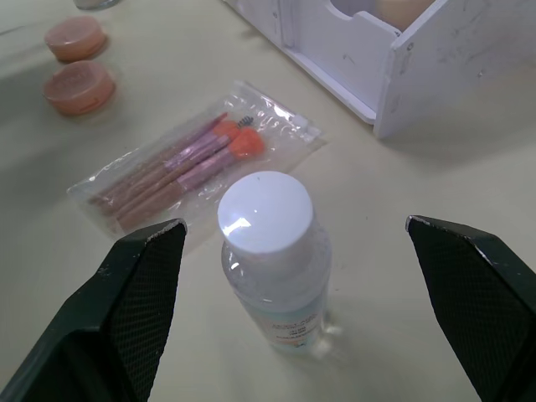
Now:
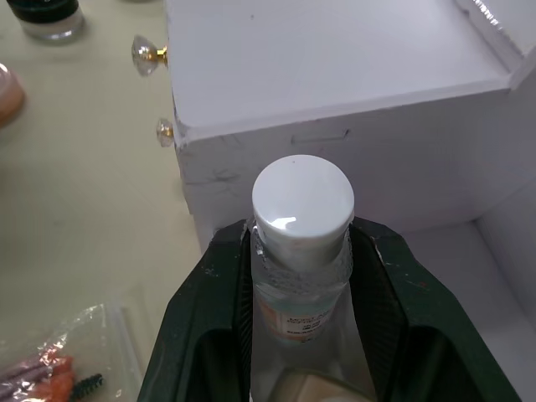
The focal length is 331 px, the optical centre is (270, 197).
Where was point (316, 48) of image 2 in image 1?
out of view
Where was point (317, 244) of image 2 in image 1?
on the gripper
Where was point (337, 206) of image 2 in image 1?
moved
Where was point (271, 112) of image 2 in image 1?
out of view
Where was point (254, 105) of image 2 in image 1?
out of view
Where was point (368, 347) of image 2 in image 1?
on the gripper
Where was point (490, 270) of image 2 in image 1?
out of view
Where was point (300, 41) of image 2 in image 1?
out of view
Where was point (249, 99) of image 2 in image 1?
out of view
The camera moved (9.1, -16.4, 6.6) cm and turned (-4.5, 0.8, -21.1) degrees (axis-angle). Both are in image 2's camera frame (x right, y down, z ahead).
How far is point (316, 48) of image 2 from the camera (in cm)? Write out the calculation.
Same point in image 1: out of view, so can't triangulate
Depth ≈ 11.8 cm
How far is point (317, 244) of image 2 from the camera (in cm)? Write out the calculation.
Same point in image 1: it moves with the camera, so can't triangulate
Depth ≈ 6.7 cm
